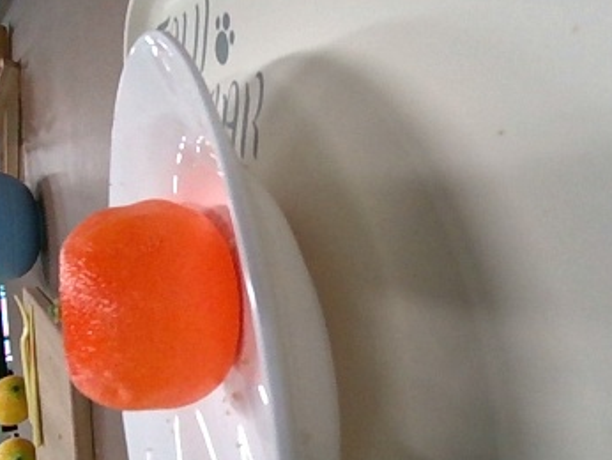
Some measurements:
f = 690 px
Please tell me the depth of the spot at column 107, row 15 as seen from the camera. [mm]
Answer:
Around 445 millimeters
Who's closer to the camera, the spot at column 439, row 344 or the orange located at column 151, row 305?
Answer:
The spot at column 439, row 344
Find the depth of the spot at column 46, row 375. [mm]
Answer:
Around 717 millimeters
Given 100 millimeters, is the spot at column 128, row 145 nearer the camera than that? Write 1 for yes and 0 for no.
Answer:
0
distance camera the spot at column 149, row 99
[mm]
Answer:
Around 241 millimeters
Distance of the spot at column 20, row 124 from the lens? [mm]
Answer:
Around 882 millimeters
